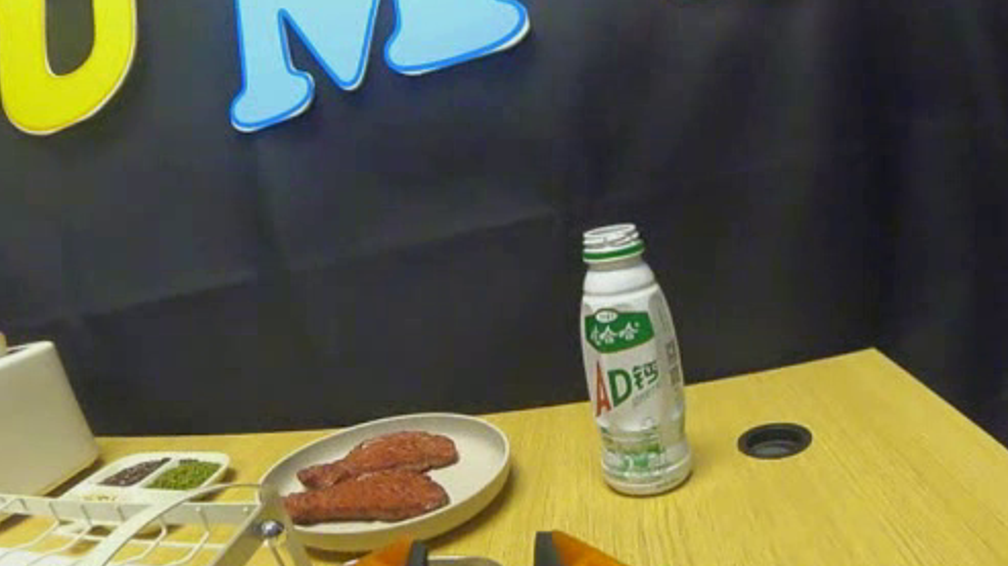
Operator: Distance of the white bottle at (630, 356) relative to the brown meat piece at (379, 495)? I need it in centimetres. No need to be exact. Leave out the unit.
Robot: 21
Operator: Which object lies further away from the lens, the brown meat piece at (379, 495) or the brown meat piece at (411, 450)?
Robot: brown meat piece at (411, 450)
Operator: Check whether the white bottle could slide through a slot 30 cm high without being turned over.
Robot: Yes
